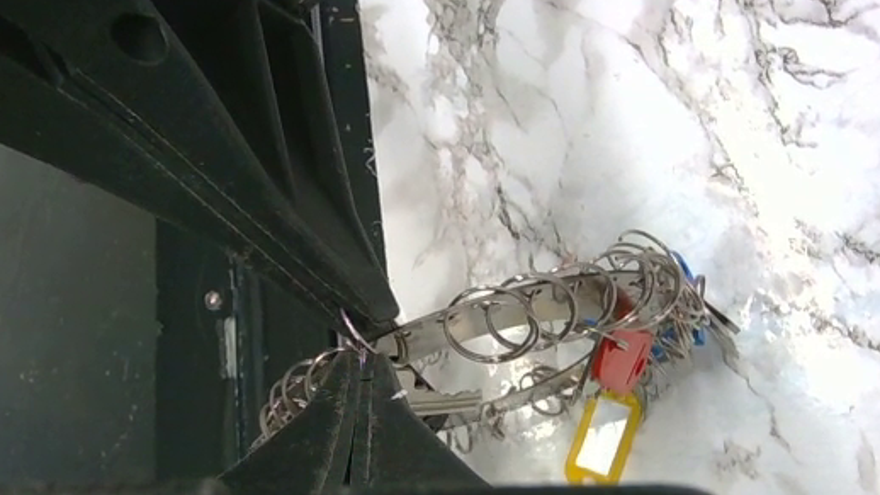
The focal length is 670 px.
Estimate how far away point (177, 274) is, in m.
0.42
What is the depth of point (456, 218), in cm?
34.0
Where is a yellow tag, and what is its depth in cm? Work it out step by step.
Pixel: (597, 460)
Edges: (578, 430), (629, 449)
Apparent size = √((629 − 578)² + (449 − 430)²) = 54 px
Actual size ≈ 2.2 cm
Depth = focal length × actual size / apparent size = 670 × 2.2 / 54 = 27.3 cm
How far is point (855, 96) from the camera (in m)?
0.27
